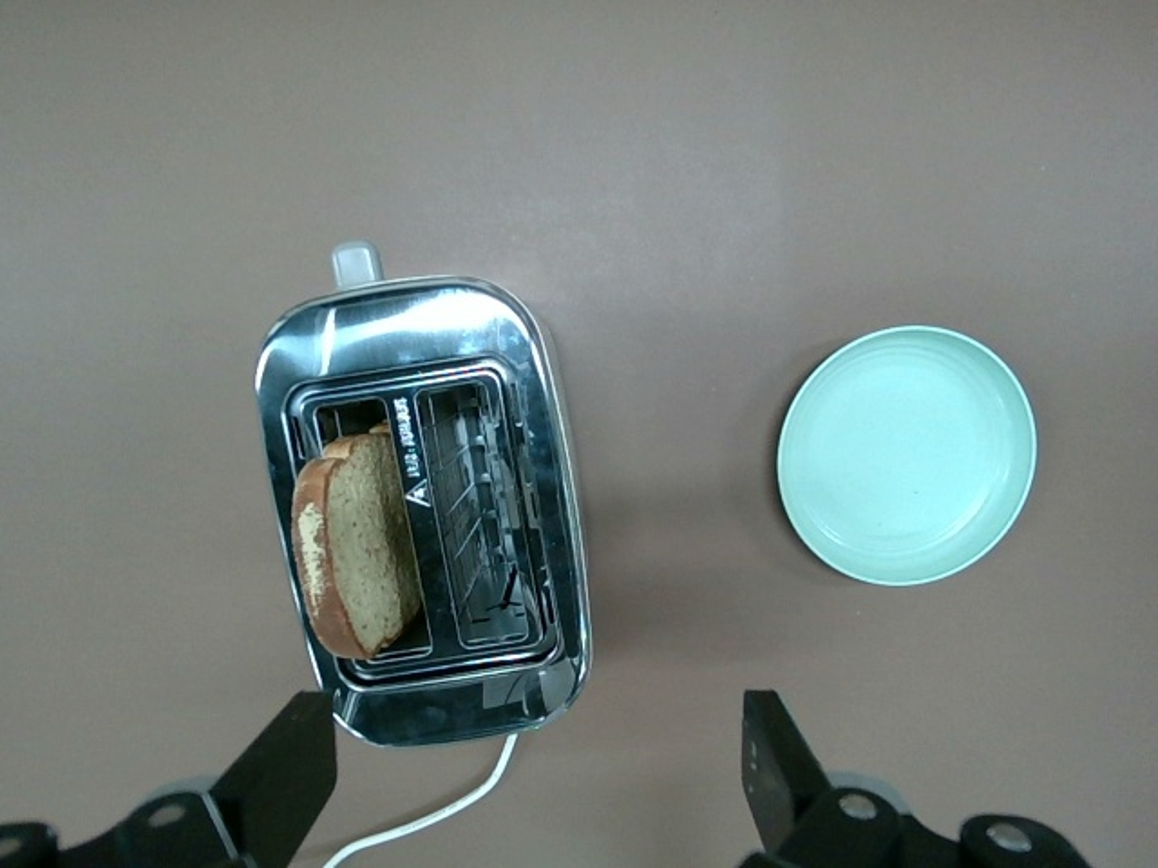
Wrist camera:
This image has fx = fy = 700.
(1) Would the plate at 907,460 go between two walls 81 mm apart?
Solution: No
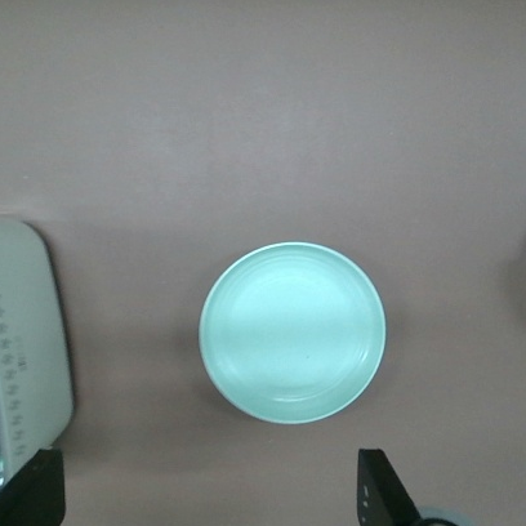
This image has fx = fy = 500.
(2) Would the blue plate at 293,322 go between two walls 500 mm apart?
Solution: Yes
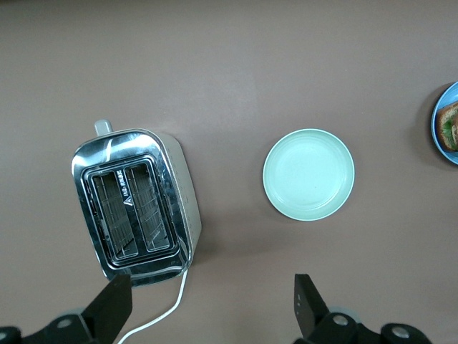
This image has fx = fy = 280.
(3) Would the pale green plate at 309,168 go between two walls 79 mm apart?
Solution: No
